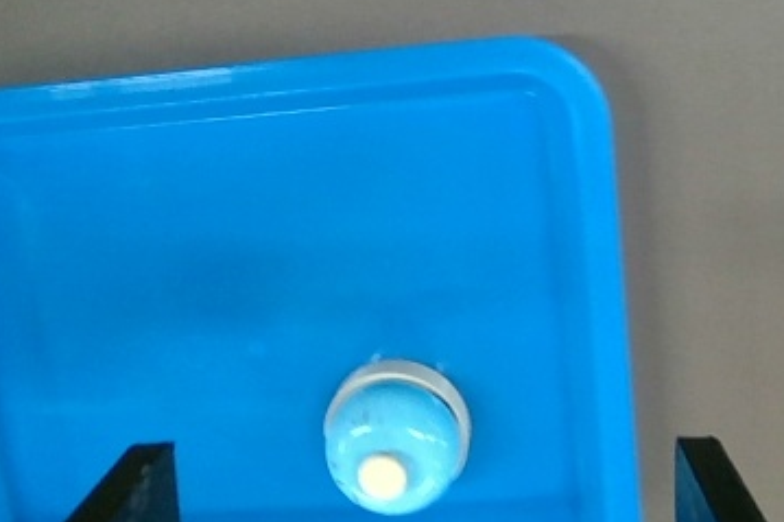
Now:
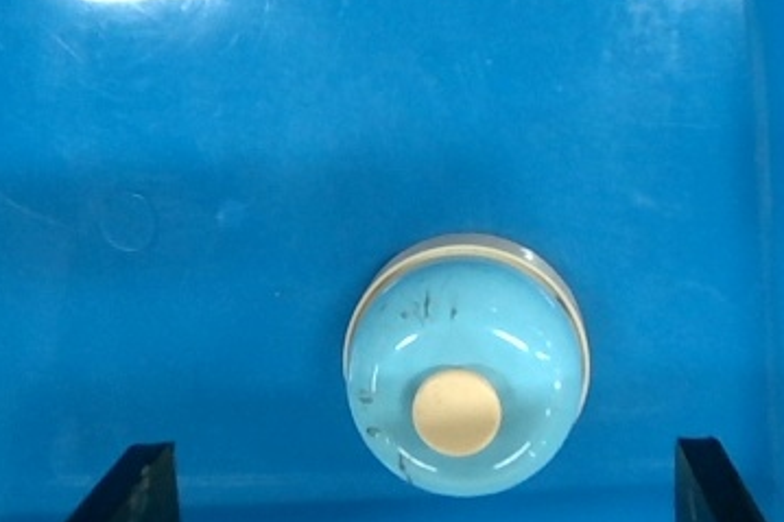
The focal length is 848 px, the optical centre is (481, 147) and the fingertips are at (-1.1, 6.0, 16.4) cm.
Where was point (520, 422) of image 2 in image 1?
[420, 479]
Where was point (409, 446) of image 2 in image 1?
[359, 492]
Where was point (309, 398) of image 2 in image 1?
[307, 450]
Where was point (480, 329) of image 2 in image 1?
[396, 429]
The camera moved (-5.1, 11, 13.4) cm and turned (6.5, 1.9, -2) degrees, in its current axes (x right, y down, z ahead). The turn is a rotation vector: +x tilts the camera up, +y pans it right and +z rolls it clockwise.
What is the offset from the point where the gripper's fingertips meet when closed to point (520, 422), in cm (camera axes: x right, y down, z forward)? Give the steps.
In image 1: (420, 479)
Lens distortion: small
Corrected for the turn = (420, 479) rotated by (-6.5, -1.9, 2) degrees = (374, 594)
Disparity in y = 594 - 422 = 172 px
Pixels from centre = 594 - 147 = 447 px
Depth = (focal length * move down - pixels from centre * move ahead) / disparity = (848 * 11 - 447 * 13.4) / 172 = (9328 - 5989.8) / 172 = 3338.2 / 172 = 19.4 cm
Right of the camera = (x - centre x) * depth / focal length = (520 - 481) * 19.4 / 848 = 0.9 cm
Down from the camera = (y - centre y) * depth / focal length = (422 - 147) * 19.4 / 848 = 6.3 cm
From the fingertips = (right, down, depth) - fingertips = (0.9, 6.3, 19.4) - (-1.1, 6.0, 16.4) = (2.0, 0.3, 3.0) cm
If I closed now, would that point be between the fingertips? no
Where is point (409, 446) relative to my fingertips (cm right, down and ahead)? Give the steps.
In image 1: (359, 492)
Lens distortion: small
Corrected for the turn = (359, 492) rotated by (-6.5, -1.9, 2) degrees = (308, 607)
Disparity in y = 607 - 446 = 161 px
Pixels from centre = 607 - 147 = 460 px
Depth = (focal length * move down - pixels from centre * move ahead) / disparity = (848 * 11 - 460 * 13.4) / 161 = (9328 - 6164) / 161 = 3164 / 161 = 19.7 cm
Right of the camera = (x - centre x) * depth / focal length = (409 - 481) * 19.7 / 848 = -1.7 cm
Down from the camera = (y - centre y) * depth / focal length = (446 - 147) * 19.7 / 848 = 6.9 cm
From the fingertips = (right, down, depth) - fingertips = (-1.7, 6.9, 19.7) - (-1.1, 6.0, 16.4) = (-0.6, 0.9, 3.3) cm
If I closed now, would that point be between the fingertips? no
